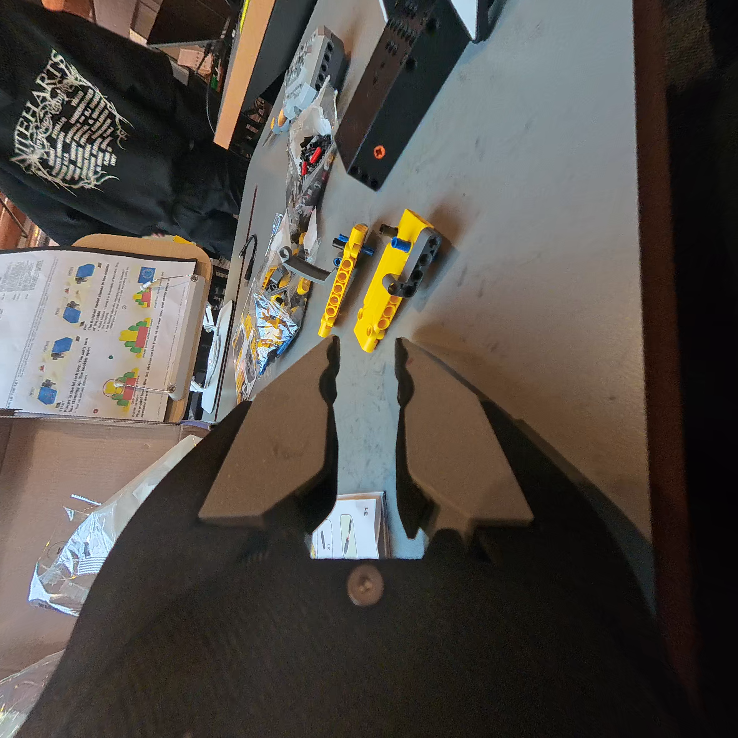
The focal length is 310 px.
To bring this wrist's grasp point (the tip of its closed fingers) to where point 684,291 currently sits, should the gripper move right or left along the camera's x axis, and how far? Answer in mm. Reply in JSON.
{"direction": "right", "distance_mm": 80}

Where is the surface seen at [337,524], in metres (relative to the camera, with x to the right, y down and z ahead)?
(-0.018, 0.088, 0.176)

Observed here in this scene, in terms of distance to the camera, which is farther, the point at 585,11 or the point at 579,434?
the point at 585,11

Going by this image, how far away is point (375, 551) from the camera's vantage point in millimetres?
145

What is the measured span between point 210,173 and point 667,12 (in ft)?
3.556

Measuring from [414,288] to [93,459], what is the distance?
1.659 ft

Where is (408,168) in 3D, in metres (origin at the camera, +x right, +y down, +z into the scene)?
(0.024, -0.118, 0.183)

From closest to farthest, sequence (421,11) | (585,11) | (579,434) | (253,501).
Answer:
(253,501), (579,434), (585,11), (421,11)

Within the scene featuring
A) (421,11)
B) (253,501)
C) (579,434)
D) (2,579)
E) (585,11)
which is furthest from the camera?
(2,579)

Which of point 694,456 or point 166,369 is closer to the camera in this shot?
point 694,456

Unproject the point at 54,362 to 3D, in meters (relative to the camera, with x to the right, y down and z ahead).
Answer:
(-0.495, -0.011, 0.488)

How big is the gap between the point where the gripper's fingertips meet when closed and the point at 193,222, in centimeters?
104.6

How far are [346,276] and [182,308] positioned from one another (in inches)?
17.64

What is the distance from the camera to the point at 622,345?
8.4cm

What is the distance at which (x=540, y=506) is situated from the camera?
65 mm

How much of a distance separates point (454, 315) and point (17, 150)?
1131 millimetres

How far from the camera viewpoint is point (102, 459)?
420 millimetres

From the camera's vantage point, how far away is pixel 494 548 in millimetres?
58

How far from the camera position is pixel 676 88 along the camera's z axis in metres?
0.088

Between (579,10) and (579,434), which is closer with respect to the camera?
(579,434)

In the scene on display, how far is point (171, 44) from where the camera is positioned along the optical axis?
694mm

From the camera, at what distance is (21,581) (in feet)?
1.281

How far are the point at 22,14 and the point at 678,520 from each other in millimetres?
1228

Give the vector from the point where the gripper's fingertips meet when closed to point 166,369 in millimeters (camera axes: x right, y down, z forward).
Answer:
(-326, 16, 347)

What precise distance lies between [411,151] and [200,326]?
47.0cm

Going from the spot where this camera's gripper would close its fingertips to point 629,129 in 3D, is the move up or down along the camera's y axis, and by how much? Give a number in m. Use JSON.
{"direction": "up", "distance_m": 0.056}

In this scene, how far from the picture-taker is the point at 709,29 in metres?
0.172
